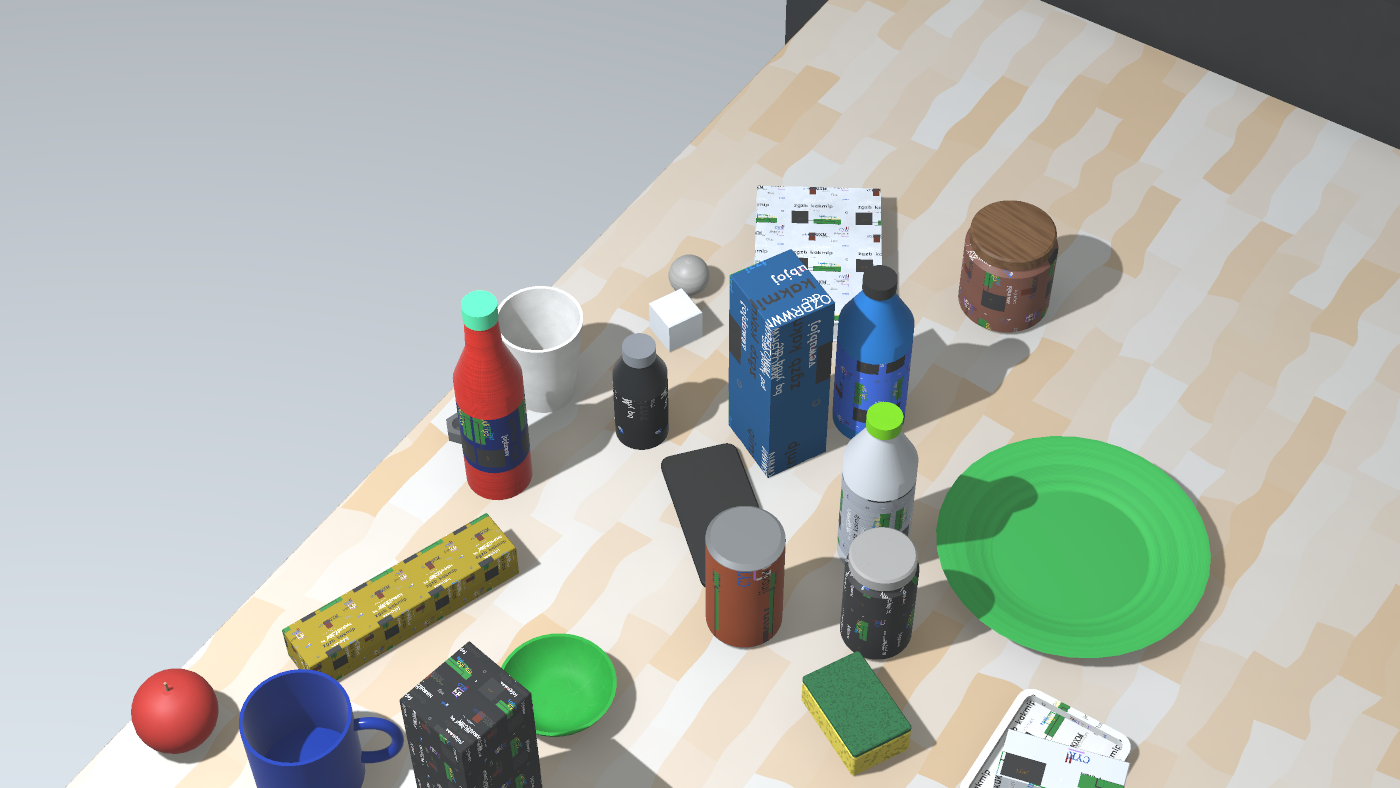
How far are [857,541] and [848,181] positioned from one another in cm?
54.6

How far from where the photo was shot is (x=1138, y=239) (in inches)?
86.69

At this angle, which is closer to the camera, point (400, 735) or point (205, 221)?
point (400, 735)

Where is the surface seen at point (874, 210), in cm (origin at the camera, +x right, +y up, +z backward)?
(17.2, 18.1, -219.1)

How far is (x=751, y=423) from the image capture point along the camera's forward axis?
6.547ft

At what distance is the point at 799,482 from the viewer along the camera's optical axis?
79.20 inches

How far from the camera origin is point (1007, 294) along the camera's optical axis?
6.812 ft

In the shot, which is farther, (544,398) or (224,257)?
(224,257)

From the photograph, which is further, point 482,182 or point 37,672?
point 482,182

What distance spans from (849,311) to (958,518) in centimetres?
20.8

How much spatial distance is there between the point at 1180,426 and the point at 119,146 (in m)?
2.004

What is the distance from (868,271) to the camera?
1.921m

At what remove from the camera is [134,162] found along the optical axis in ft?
11.322

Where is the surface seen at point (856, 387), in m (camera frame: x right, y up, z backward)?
(0.140, 0.006, -1.984)

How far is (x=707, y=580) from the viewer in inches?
73.06

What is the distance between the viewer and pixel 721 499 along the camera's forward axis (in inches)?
78.33

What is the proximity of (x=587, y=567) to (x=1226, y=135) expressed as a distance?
2.753 ft
